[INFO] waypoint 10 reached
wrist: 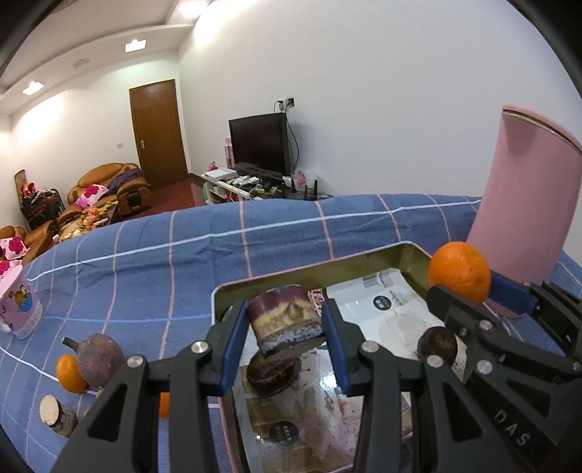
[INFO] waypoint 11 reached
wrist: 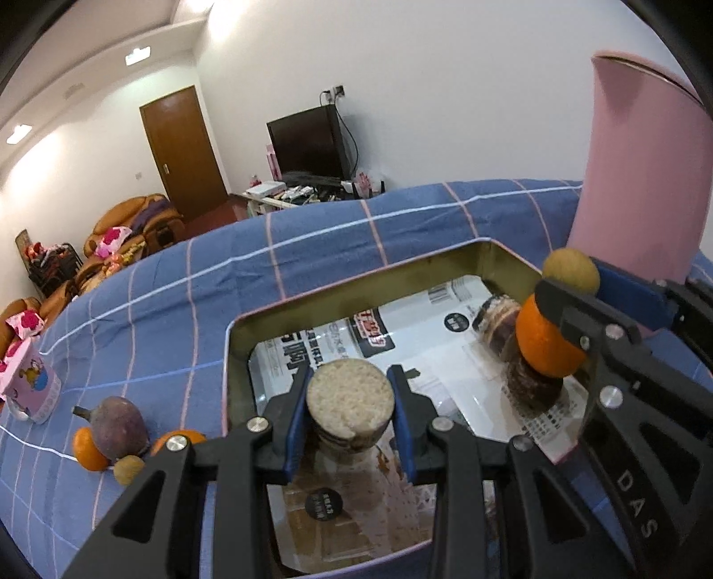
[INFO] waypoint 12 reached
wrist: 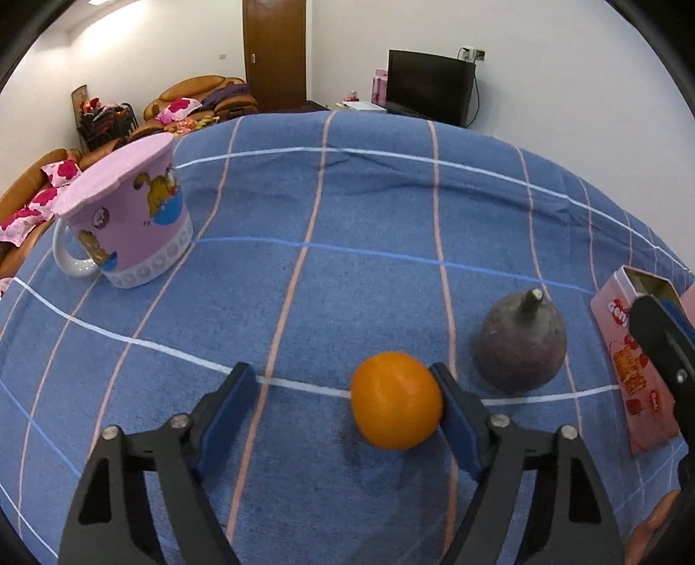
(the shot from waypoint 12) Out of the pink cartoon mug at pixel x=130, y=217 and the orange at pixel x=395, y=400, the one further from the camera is the pink cartoon mug.
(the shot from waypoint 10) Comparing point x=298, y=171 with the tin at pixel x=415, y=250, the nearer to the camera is the tin at pixel x=415, y=250.
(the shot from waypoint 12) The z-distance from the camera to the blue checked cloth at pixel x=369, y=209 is 0.19 metres.
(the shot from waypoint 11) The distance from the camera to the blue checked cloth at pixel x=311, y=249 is 0.23 metres.
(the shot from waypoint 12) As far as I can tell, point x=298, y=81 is 2.98 metres from the camera.
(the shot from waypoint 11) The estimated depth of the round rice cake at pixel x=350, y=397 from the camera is 0.10 metres.
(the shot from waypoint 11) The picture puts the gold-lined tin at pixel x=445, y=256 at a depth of 0.19 metres.
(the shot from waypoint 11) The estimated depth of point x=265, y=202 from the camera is 1.77 metres.
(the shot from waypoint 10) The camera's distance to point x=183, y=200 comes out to 2.98 metres.
